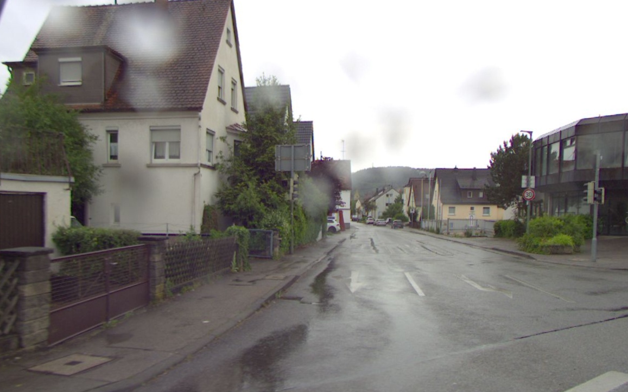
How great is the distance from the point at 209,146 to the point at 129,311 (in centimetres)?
1481

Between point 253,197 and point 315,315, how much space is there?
12529 mm

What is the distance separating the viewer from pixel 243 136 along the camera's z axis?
2524 cm

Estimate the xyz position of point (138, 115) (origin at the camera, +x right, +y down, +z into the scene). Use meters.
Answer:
(-6.88, -3.02, 20.63)

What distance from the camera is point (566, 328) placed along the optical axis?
7954 mm

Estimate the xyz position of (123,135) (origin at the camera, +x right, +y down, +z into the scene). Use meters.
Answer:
(-7.49, -2.30, 20.69)

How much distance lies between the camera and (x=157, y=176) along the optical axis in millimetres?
20532

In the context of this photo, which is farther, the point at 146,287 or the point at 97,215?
the point at 97,215

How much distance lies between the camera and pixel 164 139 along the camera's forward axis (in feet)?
68.2

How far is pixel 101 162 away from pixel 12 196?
11705 mm

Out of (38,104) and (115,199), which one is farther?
(115,199)

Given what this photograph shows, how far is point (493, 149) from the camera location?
4775 cm

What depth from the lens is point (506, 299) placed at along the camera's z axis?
35.4 ft

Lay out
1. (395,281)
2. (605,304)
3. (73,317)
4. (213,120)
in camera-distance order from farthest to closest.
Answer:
1. (213,120)
2. (395,281)
3. (605,304)
4. (73,317)

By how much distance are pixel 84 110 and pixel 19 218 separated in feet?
39.6

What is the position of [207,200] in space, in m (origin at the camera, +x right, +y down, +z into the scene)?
(-4.29, 0.16, 21.12)

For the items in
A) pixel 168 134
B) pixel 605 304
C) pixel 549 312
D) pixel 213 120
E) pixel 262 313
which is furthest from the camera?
pixel 213 120

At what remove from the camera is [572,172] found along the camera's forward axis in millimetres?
36560

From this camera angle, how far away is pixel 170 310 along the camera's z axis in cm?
812

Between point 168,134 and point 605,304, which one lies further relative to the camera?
point 168,134

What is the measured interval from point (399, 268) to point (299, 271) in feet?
11.8

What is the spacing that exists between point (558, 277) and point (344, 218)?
61.8 m

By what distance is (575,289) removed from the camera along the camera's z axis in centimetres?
1272
